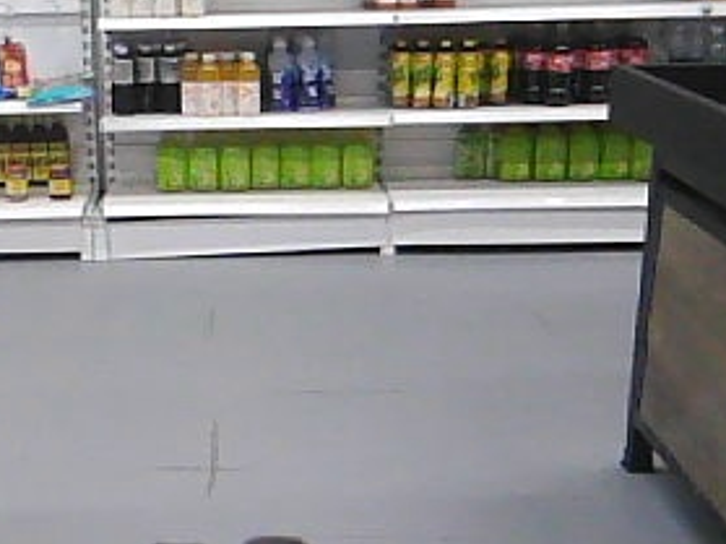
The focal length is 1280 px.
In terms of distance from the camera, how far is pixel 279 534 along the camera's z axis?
2197mm

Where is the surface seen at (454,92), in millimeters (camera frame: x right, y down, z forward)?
(270, -546, 4004)

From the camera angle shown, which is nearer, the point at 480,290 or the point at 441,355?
the point at 441,355

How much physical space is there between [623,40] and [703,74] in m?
1.918

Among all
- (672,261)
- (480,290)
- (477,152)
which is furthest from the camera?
(477,152)

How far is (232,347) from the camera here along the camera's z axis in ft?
10.304

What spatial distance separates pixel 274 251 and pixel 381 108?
565mm

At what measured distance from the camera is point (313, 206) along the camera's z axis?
3.949 metres

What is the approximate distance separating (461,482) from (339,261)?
1.545 meters

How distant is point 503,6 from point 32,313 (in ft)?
5.892

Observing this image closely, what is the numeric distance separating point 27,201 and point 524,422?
1.905 meters

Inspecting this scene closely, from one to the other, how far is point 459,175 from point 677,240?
2.058 metres

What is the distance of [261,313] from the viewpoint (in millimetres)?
3390

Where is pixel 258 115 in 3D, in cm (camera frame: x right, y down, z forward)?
(-31.8, -47.3, 390.0)

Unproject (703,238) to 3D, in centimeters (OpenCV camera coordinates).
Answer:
(52.1, -5.1, 207.7)

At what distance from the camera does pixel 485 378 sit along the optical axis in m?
2.956

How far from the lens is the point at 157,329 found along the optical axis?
3261 mm

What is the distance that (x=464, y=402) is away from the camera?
2815 mm

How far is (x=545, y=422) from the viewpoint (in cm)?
271.3

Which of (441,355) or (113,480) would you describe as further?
(441,355)

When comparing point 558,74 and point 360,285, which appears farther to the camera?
point 558,74

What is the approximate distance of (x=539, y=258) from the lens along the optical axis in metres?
3.943

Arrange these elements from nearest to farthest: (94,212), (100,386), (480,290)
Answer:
(100,386) < (480,290) < (94,212)
